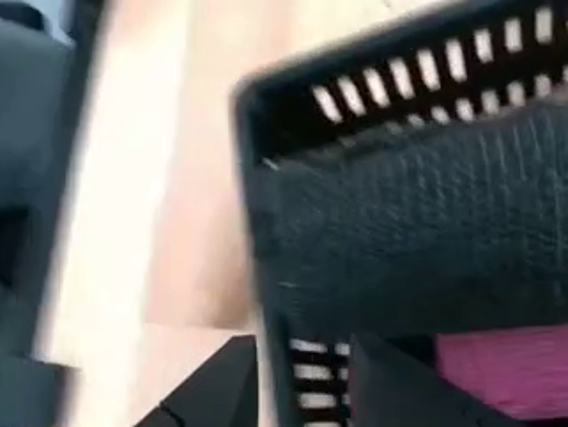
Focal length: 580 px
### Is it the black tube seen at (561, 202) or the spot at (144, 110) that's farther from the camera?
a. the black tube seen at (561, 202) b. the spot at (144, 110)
b. the spot at (144, 110)

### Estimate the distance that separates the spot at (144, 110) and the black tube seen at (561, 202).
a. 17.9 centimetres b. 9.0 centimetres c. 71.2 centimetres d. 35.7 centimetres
a. 17.9 centimetres

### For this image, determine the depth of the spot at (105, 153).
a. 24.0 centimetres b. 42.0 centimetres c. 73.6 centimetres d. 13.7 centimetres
a. 24.0 centimetres

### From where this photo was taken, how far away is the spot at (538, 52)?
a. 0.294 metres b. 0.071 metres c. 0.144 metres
c. 0.144 metres

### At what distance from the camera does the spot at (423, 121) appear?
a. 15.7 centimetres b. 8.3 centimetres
a. 15.7 centimetres

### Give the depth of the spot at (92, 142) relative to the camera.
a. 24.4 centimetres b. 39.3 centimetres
a. 24.4 centimetres

